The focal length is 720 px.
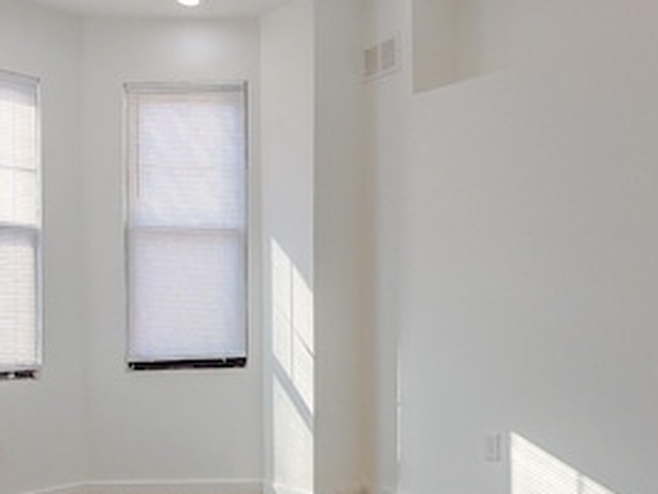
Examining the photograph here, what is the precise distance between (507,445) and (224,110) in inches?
100

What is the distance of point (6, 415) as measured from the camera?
154 inches

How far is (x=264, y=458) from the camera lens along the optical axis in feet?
13.9

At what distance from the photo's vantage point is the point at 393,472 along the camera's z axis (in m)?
3.94

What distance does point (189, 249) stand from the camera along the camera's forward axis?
14.3 ft

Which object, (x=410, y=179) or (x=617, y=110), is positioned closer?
(x=617, y=110)

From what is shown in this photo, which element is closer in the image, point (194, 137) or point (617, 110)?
point (617, 110)

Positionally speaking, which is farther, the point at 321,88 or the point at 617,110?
the point at 321,88

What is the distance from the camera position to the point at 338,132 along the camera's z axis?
4166mm

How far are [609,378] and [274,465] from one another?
2.03 metres

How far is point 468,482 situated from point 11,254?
277cm

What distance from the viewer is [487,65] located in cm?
412

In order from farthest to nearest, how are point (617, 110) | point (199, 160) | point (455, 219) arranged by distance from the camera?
point (199, 160), point (455, 219), point (617, 110)

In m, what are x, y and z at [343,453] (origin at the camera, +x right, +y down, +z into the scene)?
(0.09, 1.19, 4.03)

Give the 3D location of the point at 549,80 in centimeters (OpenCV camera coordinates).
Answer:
(101, -74, 338)

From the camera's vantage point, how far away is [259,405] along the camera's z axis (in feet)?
14.0

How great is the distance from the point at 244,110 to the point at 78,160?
102cm

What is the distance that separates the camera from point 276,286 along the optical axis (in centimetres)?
420

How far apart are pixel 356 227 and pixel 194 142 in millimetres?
1114

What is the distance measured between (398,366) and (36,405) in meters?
2.07

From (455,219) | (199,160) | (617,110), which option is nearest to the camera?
(617,110)

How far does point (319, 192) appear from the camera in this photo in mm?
4048

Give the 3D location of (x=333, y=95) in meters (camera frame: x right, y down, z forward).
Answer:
(0.03, -0.83, 4.16)
